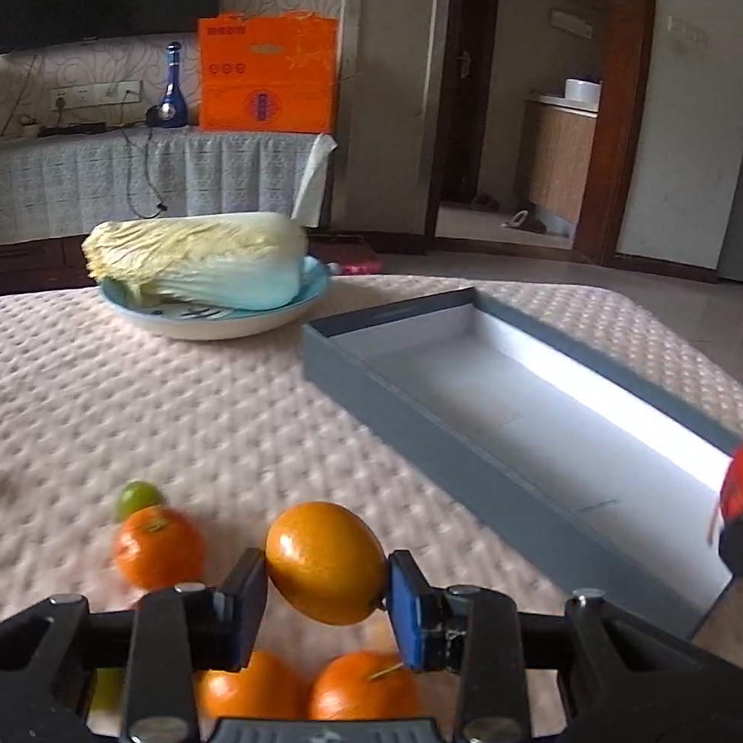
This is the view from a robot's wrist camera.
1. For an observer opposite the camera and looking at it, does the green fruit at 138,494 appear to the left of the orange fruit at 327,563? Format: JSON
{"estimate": "no"}
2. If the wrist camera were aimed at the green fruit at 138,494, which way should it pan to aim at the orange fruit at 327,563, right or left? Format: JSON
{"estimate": "right"}
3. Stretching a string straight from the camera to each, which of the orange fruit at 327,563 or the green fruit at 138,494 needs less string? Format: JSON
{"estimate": "the orange fruit"}
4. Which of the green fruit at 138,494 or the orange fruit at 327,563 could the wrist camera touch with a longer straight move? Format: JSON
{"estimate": "the green fruit"}
